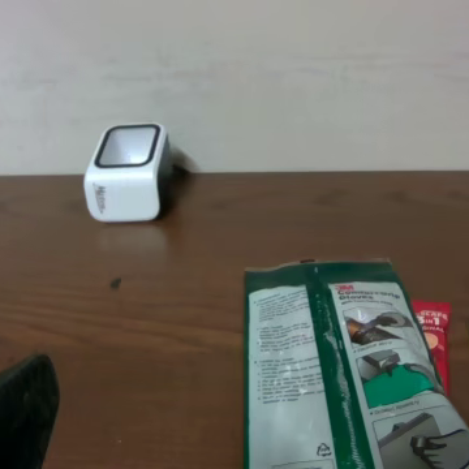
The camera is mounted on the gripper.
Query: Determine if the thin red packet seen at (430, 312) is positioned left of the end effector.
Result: no
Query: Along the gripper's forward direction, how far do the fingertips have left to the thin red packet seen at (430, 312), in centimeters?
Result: 21.2 cm
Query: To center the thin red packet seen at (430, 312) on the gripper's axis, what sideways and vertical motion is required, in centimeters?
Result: 13.4 cm right, 12.8 cm down
